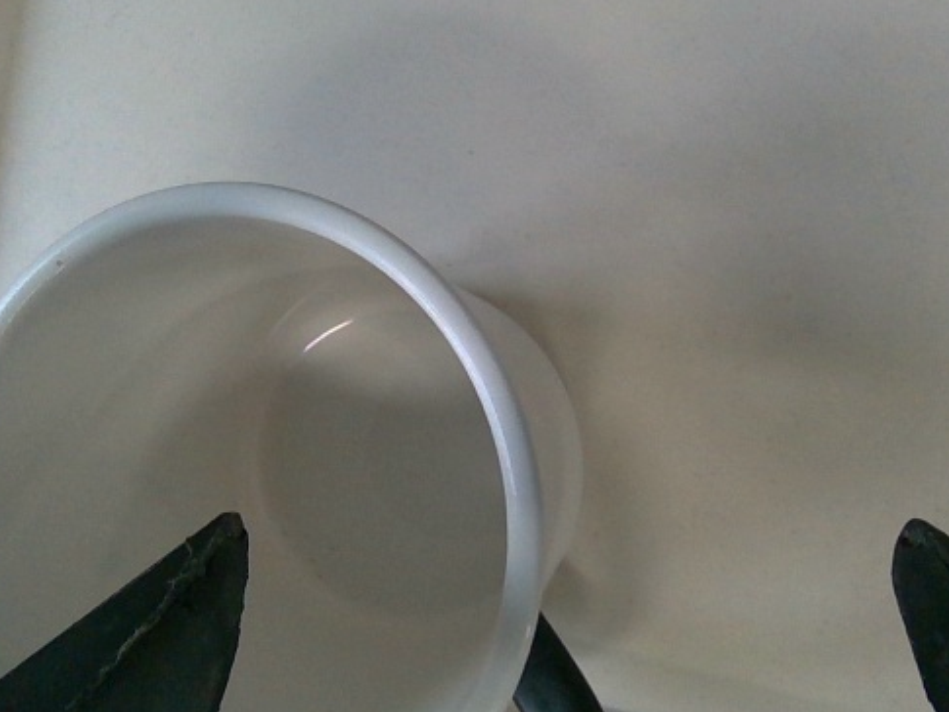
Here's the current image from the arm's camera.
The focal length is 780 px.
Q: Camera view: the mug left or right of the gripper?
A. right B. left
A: B.
